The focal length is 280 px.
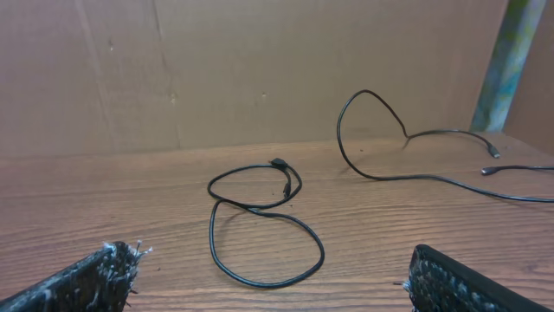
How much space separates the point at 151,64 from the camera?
0.561 m

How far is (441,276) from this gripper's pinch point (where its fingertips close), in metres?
0.050

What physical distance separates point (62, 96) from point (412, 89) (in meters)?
0.740

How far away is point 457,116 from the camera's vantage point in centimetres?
63.4

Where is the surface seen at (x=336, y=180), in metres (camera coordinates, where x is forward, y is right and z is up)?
(0.484, 0.106, -0.045)

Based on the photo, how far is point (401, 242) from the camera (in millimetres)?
347

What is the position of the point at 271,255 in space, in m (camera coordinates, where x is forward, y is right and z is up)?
(0.338, -0.004, -0.121)

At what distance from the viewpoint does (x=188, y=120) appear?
612 millimetres

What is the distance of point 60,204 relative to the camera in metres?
0.456

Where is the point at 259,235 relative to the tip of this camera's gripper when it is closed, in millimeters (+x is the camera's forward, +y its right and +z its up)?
(276, -20, -71)

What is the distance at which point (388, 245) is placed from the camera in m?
0.343

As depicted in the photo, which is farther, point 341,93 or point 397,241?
point 341,93

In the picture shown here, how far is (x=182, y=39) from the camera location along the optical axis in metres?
0.544

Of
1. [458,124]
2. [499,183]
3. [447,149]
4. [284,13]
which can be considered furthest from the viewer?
[458,124]

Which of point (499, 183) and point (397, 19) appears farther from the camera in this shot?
point (397, 19)

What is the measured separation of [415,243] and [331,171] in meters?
0.199

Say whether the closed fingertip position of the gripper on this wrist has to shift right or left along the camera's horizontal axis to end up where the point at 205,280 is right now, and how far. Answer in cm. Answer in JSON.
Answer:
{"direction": "left", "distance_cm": 7.6}

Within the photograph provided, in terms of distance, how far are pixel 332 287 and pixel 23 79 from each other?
694mm

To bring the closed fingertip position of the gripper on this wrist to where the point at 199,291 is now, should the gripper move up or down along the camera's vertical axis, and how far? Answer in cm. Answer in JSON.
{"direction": "down", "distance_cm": 11.1}

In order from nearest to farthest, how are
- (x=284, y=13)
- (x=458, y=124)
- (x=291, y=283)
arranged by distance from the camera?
(x=291, y=283) → (x=284, y=13) → (x=458, y=124)

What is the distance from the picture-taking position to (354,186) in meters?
0.465

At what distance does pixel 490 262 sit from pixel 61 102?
30.57 inches

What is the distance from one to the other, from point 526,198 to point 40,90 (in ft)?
2.925

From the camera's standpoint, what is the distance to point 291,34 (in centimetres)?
54.8

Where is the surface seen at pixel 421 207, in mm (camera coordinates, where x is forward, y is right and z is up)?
(407, 213, -77)

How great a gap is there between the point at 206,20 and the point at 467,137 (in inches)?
23.81

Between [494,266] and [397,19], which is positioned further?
[397,19]
